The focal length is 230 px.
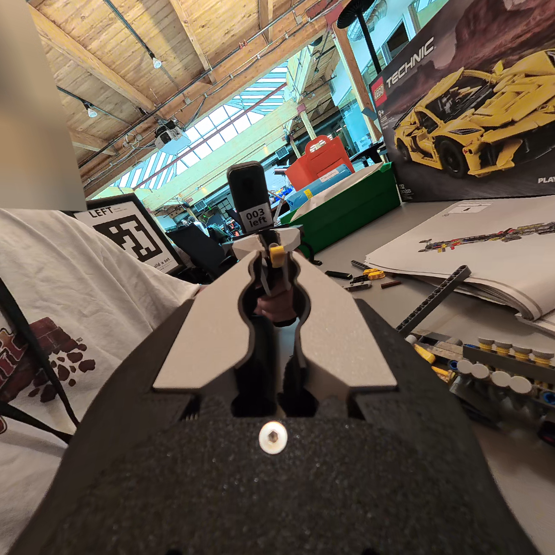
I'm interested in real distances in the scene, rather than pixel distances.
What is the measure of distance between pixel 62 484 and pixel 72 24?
14.349 ft

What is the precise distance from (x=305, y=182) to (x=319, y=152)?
184 millimetres

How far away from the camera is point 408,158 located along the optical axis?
47.4 centimetres

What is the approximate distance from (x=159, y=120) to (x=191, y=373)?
18.247 feet

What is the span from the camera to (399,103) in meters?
0.431

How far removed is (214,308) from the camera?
9.0 centimetres

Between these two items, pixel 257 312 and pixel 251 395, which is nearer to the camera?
pixel 251 395

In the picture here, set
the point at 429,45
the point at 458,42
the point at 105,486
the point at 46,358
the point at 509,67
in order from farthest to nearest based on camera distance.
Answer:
the point at 429,45, the point at 458,42, the point at 509,67, the point at 46,358, the point at 105,486

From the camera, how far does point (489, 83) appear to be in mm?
288

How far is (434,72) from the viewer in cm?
34.4

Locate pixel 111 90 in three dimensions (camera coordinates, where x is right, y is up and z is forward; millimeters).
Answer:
(-2567, 2898, 3606)

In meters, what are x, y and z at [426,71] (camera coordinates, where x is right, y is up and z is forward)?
(0.226, 0.313, 0.354)

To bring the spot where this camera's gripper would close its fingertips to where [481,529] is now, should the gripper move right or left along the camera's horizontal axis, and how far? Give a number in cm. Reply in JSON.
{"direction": "right", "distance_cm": 3.4}

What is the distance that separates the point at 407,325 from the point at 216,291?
0.584ft

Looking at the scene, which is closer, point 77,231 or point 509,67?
point 509,67

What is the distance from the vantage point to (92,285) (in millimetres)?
310

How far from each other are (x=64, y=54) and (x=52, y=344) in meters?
3.979

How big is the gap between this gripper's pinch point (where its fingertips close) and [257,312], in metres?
0.165

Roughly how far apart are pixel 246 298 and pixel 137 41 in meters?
4.763

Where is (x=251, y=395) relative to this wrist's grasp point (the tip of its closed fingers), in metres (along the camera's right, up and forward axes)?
(-0.026, -0.137, 0.089)

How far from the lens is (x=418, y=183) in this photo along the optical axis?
1.584 feet

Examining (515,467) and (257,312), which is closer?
(515,467)

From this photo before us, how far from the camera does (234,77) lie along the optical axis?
4338 mm

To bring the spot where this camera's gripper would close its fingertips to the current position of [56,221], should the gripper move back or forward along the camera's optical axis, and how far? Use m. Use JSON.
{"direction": "forward", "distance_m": 0.171}

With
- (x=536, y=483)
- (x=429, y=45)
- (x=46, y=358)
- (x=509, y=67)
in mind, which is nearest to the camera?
(x=536, y=483)

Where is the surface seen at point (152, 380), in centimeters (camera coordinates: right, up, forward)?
(-3.5, -2.9, 6.5)

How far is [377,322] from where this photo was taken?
84 mm
